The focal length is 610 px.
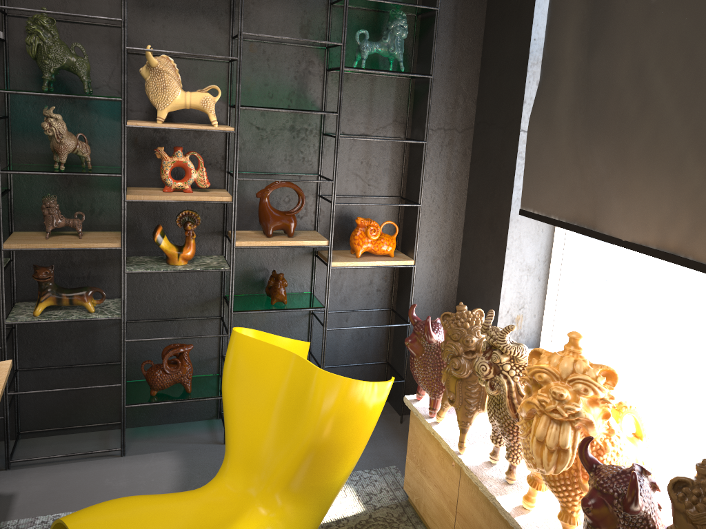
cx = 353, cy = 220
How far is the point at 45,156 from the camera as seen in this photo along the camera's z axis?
286 centimetres

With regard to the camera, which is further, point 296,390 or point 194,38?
point 194,38

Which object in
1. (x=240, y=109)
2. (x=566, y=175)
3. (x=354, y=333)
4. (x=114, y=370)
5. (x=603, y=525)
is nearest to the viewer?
(x=603, y=525)

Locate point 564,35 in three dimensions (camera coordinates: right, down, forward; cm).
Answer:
(93, -81, 267)

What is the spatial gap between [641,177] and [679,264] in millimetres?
340

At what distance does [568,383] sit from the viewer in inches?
65.3

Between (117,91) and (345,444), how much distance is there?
196 centimetres

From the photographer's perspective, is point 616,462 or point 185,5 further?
point 185,5

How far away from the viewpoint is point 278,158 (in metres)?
3.23

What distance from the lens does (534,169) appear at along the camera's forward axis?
2.86 meters

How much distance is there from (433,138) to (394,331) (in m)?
1.18

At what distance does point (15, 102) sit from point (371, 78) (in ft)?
5.71

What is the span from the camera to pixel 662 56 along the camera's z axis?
216 cm

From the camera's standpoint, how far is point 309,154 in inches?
129

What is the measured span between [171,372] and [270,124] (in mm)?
1354

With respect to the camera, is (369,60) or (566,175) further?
(369,60)

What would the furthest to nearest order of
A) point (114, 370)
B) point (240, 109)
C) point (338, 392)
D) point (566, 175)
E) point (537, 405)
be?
1. point (114, 370)
2. point (240, 109)
3. point (566, 175)
4. point (338, 392)
5. point (537, 405)

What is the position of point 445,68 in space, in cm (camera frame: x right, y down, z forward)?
(49, -81, 325)

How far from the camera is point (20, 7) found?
272 centimetres

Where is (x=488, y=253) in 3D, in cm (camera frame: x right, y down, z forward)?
(72, 18, 323)

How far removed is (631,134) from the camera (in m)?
2.27

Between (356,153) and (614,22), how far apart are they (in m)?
1.47

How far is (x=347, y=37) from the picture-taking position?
3.23 m
